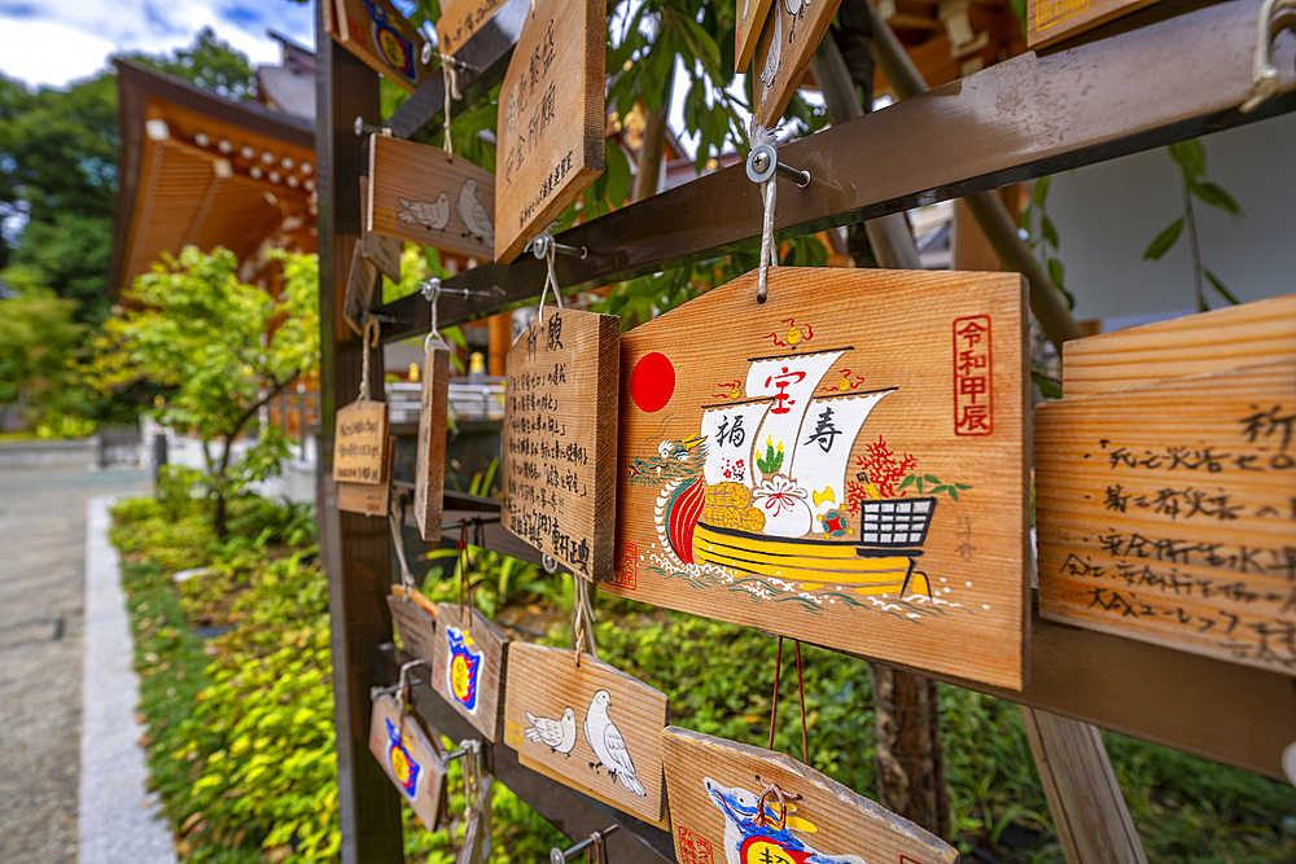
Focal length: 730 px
<question>What's farther from the viewpoint: the hanging cord seen at (767, 220) or the small wooden tag seen at (563, 439)?
1) the small wooden tag
2) the hanging cord</question>
<answer>1)</answer>
